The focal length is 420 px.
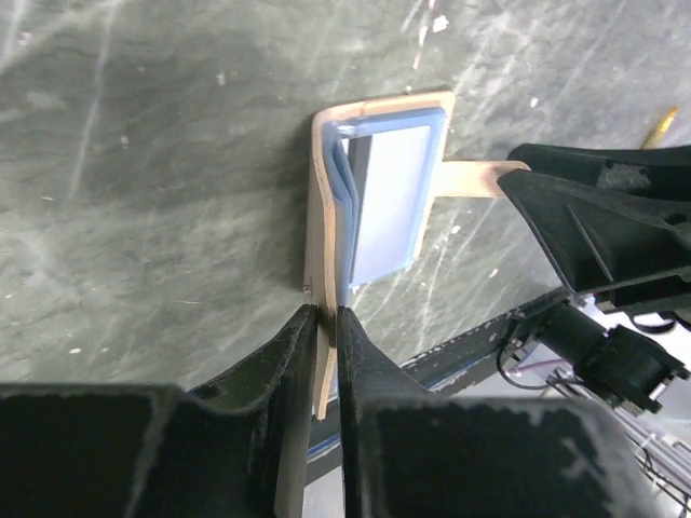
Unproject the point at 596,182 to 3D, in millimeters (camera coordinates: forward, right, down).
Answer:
(232, 140, -44)

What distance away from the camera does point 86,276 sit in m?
0.154

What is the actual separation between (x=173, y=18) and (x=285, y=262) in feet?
0.382

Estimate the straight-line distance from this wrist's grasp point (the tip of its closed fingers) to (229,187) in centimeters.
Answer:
7.1

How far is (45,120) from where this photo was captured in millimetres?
121

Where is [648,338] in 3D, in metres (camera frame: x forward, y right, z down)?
(0.469, 0.341, 0.086)

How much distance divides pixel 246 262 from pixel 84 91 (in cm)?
9.6

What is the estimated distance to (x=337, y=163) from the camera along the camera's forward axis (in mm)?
162

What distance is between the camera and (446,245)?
30.2 centimetres

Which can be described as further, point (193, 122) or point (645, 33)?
point (645, 33)

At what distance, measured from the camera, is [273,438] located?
0.069 m

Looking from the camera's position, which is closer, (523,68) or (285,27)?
(285,27)

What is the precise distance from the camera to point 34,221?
0.438ft

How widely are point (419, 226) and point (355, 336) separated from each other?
14.6cm

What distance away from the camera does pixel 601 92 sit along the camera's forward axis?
316mm

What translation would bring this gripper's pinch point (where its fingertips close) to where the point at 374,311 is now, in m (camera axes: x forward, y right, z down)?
(0.143, 0.019, 0.015)

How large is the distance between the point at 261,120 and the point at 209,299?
0.281 ft

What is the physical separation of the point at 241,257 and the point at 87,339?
0.230 feet

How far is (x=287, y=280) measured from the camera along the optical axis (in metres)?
0.221

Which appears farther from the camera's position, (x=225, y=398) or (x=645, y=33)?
(x=645, y=33)

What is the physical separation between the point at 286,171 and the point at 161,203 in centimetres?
5.3

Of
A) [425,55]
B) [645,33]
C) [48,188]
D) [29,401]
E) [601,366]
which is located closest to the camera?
[29,401]

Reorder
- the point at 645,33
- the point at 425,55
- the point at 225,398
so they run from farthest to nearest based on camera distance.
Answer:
the point at 645,33 > the point at 425,55 > the point at 225,398

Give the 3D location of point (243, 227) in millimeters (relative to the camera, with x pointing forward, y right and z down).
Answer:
(185, -44, -15)

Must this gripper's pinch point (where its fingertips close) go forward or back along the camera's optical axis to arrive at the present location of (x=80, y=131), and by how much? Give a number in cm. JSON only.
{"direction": "back", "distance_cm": 2.2}

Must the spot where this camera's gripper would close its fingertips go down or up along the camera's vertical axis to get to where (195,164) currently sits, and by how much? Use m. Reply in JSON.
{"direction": "up", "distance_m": 0.055}

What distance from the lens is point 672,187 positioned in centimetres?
21.7
